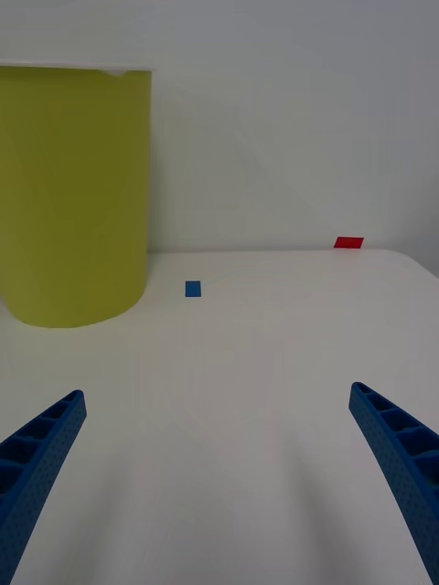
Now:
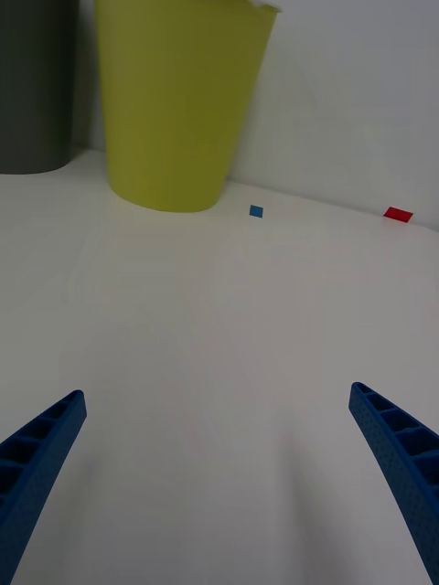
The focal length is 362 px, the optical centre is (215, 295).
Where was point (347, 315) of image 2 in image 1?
[330, 424]
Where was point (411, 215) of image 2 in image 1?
[362, 240]
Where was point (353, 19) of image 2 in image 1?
[244, 57]
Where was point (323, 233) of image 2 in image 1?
[275, 296]
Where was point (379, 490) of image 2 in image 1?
out of view
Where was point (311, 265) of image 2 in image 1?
[270, 352]
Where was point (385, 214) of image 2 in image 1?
[335, 245]
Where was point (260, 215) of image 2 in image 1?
[198, 293]
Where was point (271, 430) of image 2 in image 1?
out of view
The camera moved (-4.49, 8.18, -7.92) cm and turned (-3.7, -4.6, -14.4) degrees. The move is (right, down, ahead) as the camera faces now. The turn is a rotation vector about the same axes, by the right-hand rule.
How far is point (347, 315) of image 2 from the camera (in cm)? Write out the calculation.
Match in image 1: (330, 424)
Lens distortion: small
Without the rotation = (330, 424) rotated by (3.7, 4.6, 14.4) degrees = (326, 429)
Parallax in y = 429 - 315 = 114 px
Pixels from centre = 429 - 295 = 134 px
Depth = (focal length * move down - pixels from centre * move ahead) / parallax = (362 * 8.18 - 134 * (-7.92)) / 114 = (2961.16 - (-1061.28)) / 114 = 4022.44 / 114 = 35.3 cm
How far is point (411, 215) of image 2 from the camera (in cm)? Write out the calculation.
Match in image 1: (362, 240)
Lens distortion: small
Without the rotation = (362, 240) rotated by (3.7, 4.6, 14.4) degrees = (411, 258)
Parallax in y = 258 - 215 = 43 px
Pixels from centre = 258 - 295 = -37 px
Depth = (focal length * move down - pixels from centre * move ahead) / parallax = (362 * 8.18 - (-37) * (-7.92)) / 43 = (2961.16 - 293.04) / 43 = 2668.12 / 43 = 62.0 cm
